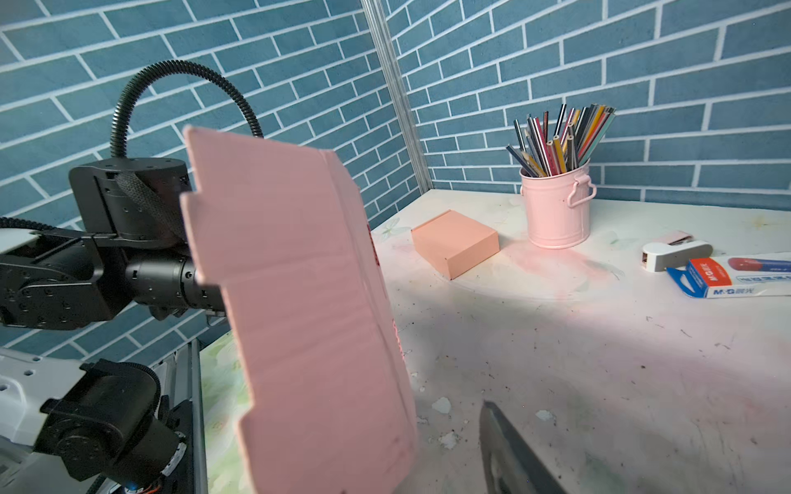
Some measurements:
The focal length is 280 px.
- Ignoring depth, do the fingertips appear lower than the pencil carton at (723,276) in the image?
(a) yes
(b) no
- (a) yes
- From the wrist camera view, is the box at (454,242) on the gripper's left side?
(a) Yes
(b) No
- (b) No
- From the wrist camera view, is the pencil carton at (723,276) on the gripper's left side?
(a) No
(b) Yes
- (a) No
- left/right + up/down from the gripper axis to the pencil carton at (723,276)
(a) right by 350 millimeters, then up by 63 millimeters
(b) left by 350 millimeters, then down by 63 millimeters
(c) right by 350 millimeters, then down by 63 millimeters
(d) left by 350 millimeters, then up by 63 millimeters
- (c) right by 350 millimeters, then down by 63 millimeters
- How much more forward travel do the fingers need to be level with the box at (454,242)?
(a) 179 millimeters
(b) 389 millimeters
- (b) 389 millimeters
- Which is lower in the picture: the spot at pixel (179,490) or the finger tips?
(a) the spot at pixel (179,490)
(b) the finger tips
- (a) the spot at pixel (179,490)
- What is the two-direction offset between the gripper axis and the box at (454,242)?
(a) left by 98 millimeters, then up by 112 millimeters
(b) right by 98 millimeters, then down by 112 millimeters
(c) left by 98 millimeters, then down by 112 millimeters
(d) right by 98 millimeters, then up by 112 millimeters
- (b) right by 98 millimeters, then down by 112 millimeters
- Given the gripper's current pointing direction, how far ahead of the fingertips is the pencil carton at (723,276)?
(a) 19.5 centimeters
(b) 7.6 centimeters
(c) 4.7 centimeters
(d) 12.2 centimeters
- (a) 19.5 centimeters
